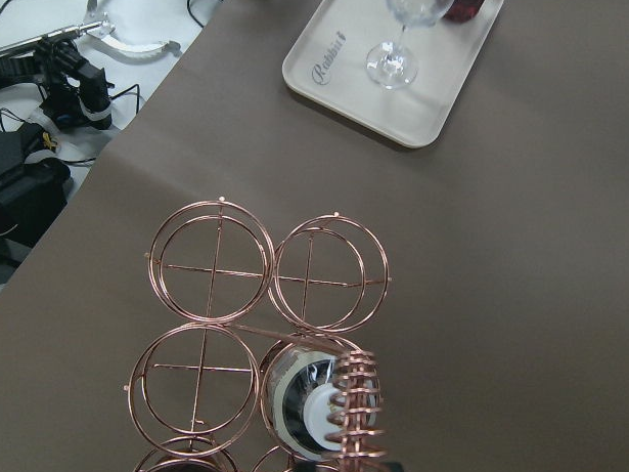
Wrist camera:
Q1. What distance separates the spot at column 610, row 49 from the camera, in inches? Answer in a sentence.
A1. The distance between the lens and the spot at column 610, row 49 is 26.6 in.

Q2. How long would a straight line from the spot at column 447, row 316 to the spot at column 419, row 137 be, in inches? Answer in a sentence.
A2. The distance of the spot at column 447, row 316 from the spot at column 419, row 137 is about 9.0 in.

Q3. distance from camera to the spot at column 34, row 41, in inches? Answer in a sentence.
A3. The camera sees the spot at column 34, row 41 at a depth of 27.5 in.

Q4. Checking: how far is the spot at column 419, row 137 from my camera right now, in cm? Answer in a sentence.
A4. The spot at column 419, row 137 has a depth from the camera of 61.5 cm.

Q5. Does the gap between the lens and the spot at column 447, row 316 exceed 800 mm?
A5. No.

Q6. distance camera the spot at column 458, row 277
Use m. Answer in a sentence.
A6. The z-distance from the camera to the spot at column 458, row 277 is 0.572 m.

